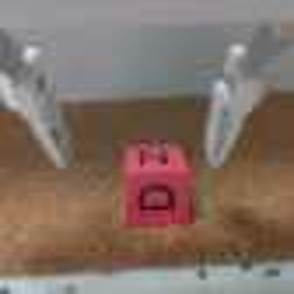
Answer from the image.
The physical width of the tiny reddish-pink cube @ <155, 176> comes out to 31 millimeters.
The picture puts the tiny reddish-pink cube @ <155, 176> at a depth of 190 millimeters.
